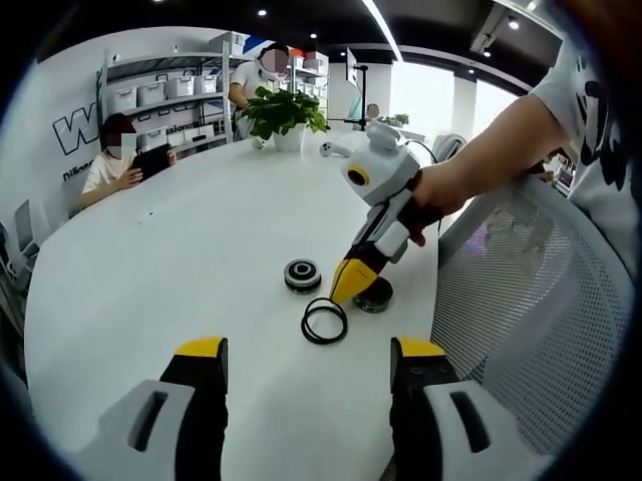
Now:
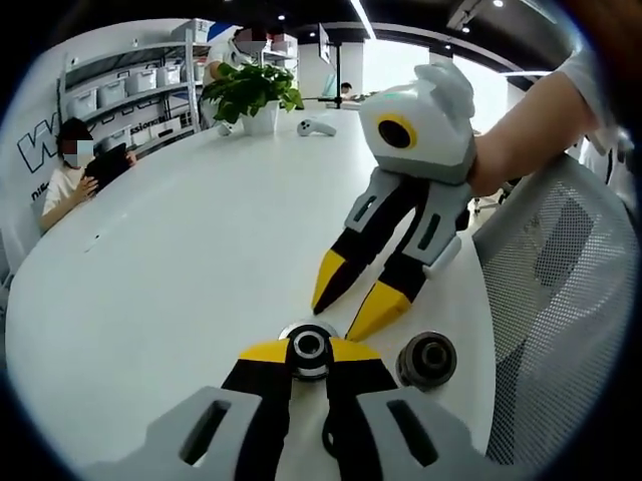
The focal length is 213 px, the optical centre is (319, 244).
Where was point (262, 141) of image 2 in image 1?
[290, 157]
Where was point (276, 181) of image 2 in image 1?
[298, 191]
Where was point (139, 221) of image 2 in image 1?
[190, 207]
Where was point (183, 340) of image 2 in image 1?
[226, 272]
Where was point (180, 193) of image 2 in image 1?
[223, 192]
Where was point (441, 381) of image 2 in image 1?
[379, 305]
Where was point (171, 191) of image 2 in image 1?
[215, 189]
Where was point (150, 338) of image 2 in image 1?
[202, 272]
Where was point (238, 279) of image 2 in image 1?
[266, 244]
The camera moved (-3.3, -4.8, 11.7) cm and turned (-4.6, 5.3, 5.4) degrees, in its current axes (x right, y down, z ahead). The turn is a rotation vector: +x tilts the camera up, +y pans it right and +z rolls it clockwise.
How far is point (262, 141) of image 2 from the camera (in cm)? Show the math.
Match in image 1: (290, 157)
Lens distortion: too large to triangulate
Depth ≈ 60.6 cm
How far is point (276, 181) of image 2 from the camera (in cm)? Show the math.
Match in image 1: (298, 191)
Lens distortion: small
Corrected for the turn = (298, 191) rotated by (4.6, -5.3, -5.4) degrees = (271, 175)
Disparity in y = 175 - 181 = -6 px, too small to triangulate
Depth ≈ 35.0 cm
